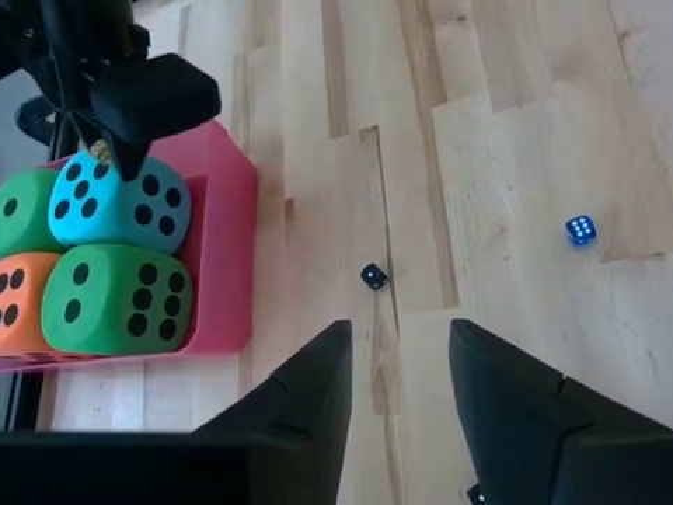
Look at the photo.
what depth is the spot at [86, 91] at approximately 28.1 centimetres
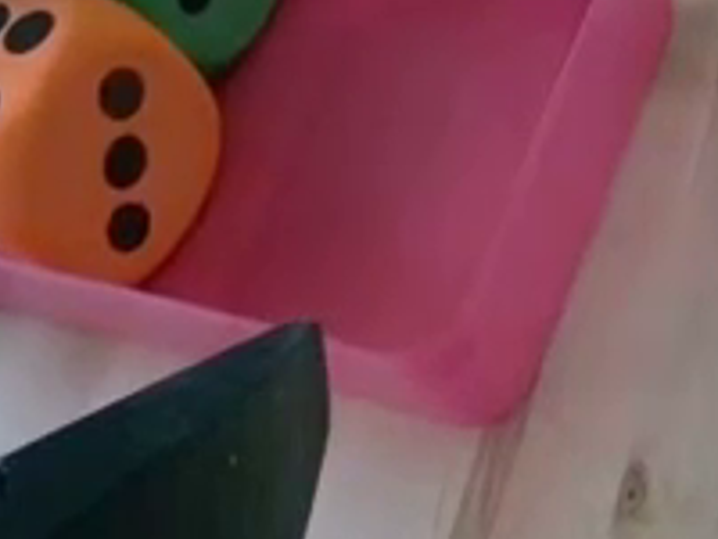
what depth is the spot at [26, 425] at approximately 41.0 centimetres
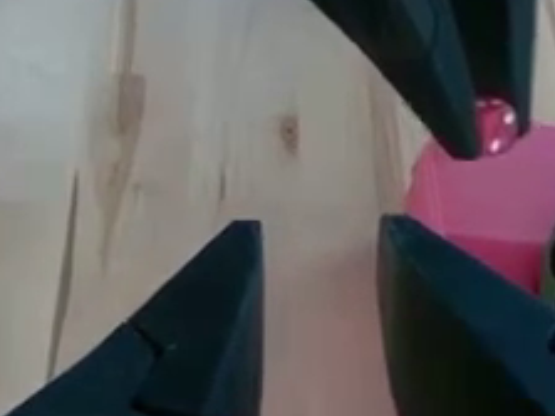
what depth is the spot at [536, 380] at approximately 6.6 centimetres
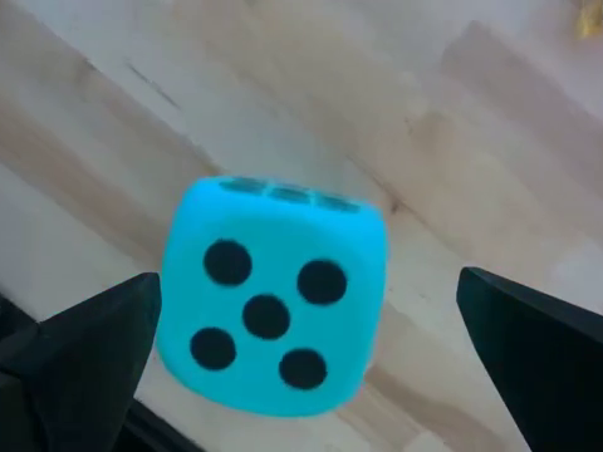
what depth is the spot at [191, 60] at approximately 20.7 centimetres
